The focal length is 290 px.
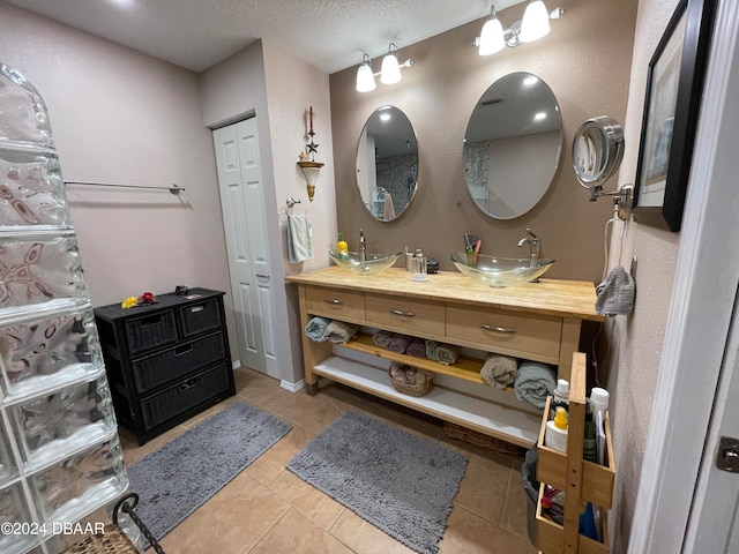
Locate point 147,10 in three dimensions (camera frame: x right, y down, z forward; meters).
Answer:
(-1.18, -1.41, 1.56)

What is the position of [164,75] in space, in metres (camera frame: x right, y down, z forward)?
(-1.45, -1.42, 2.08)

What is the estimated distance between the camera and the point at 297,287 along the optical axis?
217 centimetres

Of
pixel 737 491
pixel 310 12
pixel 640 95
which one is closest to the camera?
pixel 737 491

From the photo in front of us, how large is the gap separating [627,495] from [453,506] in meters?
0.82

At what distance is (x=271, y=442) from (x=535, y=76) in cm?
252

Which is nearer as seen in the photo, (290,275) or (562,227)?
(562,227)

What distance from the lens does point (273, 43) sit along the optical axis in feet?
6.08

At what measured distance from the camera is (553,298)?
1.31 m

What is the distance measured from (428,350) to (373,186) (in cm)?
123

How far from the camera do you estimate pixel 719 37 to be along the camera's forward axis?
16.4 inches

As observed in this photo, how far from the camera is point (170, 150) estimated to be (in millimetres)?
2146

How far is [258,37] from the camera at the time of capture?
1805mm

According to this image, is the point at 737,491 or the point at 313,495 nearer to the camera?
the point at 737,491

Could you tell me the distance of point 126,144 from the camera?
1937 mm

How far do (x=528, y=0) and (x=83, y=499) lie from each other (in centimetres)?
289

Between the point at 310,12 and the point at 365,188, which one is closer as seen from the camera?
the point at 310,12

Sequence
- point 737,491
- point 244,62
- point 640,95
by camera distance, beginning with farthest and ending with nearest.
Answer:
point 244,62, point 640,95, point 737,491

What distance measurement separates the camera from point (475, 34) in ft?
5.47

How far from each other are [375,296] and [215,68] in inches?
80.8

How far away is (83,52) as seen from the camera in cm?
172

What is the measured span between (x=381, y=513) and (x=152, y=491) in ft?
3.74

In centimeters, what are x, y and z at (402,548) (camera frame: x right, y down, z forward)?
(13, 110, 119)
